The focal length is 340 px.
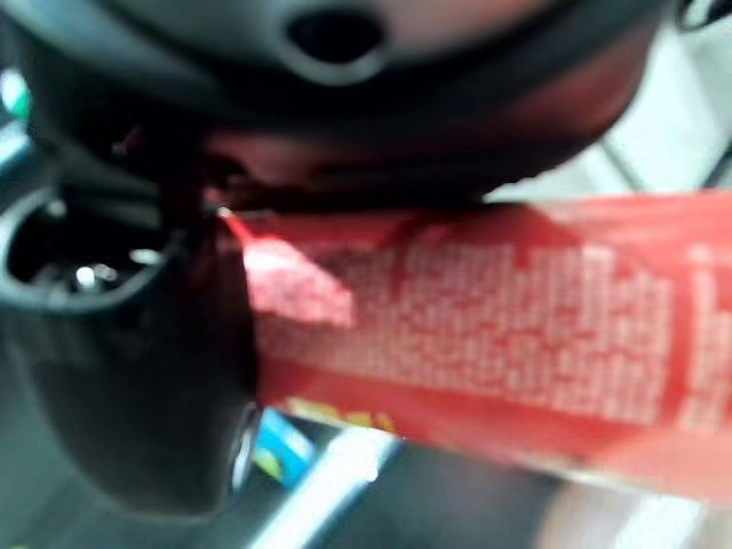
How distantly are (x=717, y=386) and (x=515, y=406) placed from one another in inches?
1.26

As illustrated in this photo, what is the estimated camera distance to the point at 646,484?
0.07 meters

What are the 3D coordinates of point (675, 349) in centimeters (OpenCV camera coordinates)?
(5.3, 1.1, 5.9)

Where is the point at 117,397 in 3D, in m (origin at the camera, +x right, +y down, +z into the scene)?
(-0.045, 0.020, 0.061)

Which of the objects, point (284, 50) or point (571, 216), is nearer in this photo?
point (284, 50)

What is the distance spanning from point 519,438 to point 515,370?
15 mm

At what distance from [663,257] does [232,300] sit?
0.08m

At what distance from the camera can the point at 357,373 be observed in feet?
0.25

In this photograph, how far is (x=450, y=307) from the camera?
71 millimetres

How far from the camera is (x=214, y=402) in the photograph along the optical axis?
0.236ft

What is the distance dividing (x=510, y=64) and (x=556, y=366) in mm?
52

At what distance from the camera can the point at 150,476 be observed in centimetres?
7.4

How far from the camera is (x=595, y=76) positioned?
0.151 feet

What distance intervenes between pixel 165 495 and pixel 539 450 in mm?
82

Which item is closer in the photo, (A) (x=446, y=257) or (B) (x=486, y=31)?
(B) (x=486, y=31)

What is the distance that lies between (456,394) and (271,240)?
2.12 inches

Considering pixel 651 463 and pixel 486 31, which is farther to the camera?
pixel 651 463

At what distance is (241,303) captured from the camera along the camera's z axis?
0.07 meters

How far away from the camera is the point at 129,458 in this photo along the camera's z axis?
0.07 m

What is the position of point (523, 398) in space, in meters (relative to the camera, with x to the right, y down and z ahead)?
(0.030, 0.022, 0.067)

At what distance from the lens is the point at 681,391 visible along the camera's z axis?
0.06 meters
